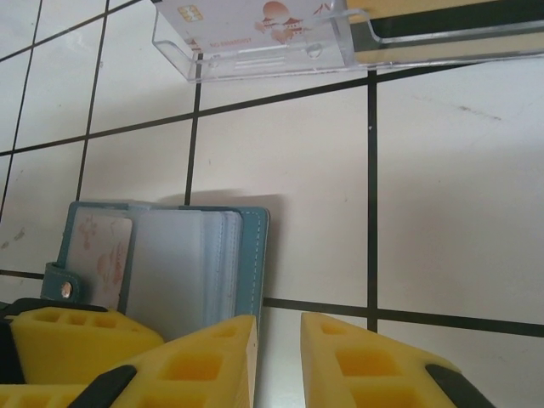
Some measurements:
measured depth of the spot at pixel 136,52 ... 22.9 cm
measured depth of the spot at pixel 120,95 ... 22.9 cm
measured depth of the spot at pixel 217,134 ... 18.3 cm
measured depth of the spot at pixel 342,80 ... 15.4 cm
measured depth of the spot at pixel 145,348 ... 14.8 cm
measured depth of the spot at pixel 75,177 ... 23.6 cm
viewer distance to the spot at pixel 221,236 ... 15.3 cm
